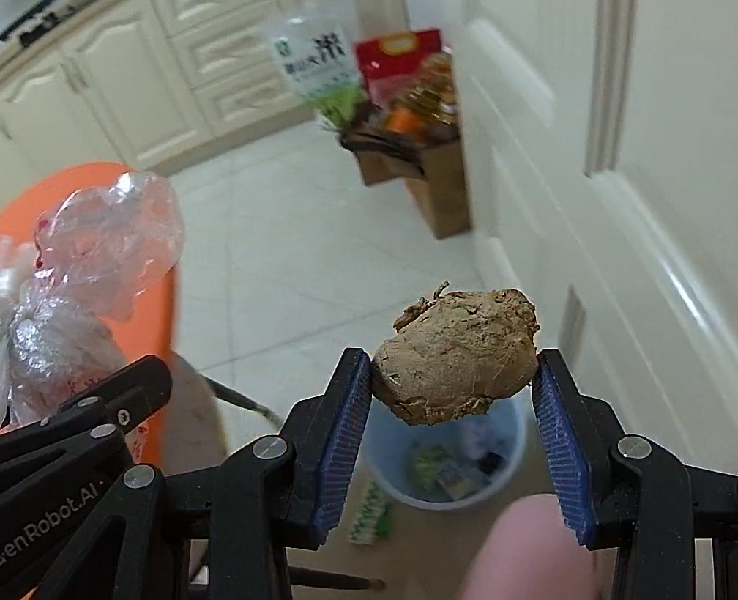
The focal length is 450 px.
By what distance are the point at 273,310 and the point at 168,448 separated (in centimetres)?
74.1

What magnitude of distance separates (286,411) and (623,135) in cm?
94.7

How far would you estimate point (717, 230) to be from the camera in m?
0.181

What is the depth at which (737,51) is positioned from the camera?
0.387 feet

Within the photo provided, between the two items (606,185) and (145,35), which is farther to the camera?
(145,35)

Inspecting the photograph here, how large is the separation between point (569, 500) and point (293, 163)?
158.9 centimetres

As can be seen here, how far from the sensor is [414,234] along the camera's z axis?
1.230 m

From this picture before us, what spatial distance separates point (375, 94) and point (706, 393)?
1192 mm

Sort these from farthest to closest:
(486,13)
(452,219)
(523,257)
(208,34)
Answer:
(208,34)
(452,219)
(523,257)
(486,13)

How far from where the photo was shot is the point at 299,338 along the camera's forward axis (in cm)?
113.9

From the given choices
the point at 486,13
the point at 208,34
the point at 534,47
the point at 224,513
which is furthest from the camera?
the point at 208,34

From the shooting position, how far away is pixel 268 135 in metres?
1.687

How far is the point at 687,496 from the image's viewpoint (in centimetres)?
5.8

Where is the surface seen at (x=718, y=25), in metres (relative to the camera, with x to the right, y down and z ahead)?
(0.145, -0.116, 0.121)

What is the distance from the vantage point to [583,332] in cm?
44.3

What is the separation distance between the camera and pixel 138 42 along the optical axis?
1.254 m

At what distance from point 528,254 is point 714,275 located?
0.395m

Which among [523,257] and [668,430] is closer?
[668,430]

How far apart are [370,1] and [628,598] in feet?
5.374

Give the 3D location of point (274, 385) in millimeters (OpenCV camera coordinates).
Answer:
(-237, 211, 1085)

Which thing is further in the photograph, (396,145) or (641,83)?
(396,145)

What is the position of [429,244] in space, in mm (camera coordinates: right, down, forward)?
(161, -149, 1194)

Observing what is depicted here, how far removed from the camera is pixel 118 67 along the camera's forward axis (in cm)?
130.7
